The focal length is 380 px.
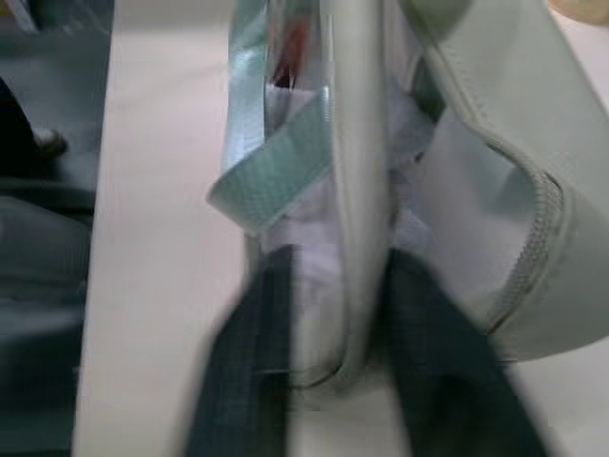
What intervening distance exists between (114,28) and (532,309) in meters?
0.347

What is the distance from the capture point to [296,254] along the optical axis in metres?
0.084

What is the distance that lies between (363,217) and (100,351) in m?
0.185

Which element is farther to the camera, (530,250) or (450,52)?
(450,52)

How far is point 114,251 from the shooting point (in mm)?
221

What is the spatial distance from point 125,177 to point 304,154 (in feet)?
0.580

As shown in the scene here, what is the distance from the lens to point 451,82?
0.103 m

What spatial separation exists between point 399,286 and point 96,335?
0.618ft

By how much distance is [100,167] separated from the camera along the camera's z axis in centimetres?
24.5

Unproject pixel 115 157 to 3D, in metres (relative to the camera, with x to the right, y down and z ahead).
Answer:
(-0.123, -0.046, 0.249)

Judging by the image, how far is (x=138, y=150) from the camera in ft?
0.830

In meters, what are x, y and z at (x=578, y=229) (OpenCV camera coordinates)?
(0.055, 0.001, 0.074)

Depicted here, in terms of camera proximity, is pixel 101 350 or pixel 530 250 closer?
pixel 530 250

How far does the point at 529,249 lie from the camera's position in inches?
2.92

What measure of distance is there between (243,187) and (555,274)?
0.092 m

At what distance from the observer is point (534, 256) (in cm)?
7.4

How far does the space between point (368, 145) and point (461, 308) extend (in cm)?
3.6

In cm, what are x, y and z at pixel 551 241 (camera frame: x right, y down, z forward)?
(4.9, 0.3, 7.3)

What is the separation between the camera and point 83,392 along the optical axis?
0.188 meters

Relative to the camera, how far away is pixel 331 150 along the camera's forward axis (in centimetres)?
7.5

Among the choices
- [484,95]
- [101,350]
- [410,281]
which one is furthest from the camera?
[101,350]

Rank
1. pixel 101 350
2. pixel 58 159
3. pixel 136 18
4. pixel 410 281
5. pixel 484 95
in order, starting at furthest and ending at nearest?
pixel 58 159, pixel 136 18, pixel 101 350, pixel 484 95, pixel 410 281
